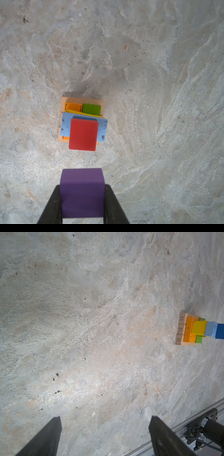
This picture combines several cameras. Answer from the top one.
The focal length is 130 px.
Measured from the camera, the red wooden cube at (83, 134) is 13.0 centimetres away.
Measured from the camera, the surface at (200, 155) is 31.3 centimetres away.
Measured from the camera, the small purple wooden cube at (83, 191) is 7.8 centimetres away.
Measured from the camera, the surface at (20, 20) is 18.9 centimetres away.
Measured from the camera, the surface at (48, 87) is 20.8 centimetres away.
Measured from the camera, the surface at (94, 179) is 8.2 centimetres away.
